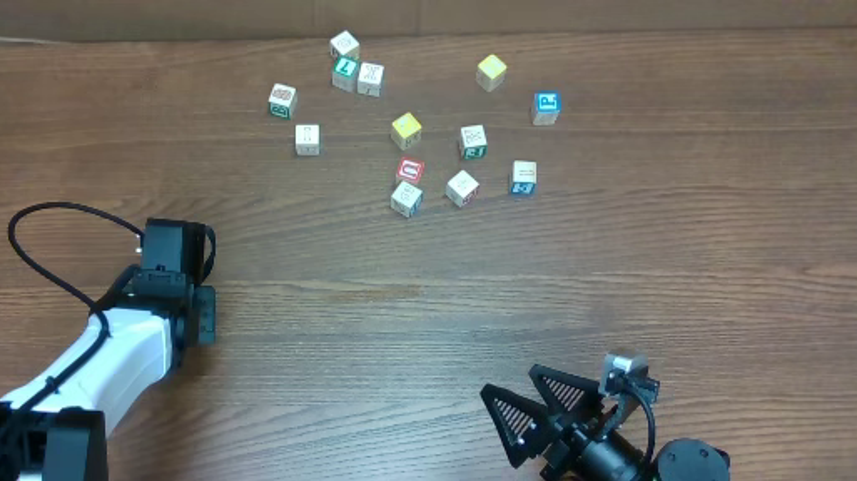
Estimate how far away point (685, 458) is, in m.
0.617
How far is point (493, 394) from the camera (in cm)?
72.8
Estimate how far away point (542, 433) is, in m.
0.679
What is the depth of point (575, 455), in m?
0.702
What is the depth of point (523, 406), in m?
0.700
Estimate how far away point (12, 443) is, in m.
0.481
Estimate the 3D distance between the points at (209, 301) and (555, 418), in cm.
39.1
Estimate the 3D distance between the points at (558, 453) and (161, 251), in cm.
43.0
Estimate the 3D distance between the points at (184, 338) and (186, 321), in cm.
1.5
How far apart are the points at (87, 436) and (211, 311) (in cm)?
40.3
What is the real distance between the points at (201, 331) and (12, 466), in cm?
36.8
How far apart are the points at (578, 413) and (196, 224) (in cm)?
40.3
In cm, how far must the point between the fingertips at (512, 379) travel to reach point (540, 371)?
4.7
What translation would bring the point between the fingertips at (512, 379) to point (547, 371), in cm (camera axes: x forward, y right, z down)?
2.5, 4.2, -0.6
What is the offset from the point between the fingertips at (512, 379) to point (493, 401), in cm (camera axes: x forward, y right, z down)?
-4.4, -2.7, 1.6
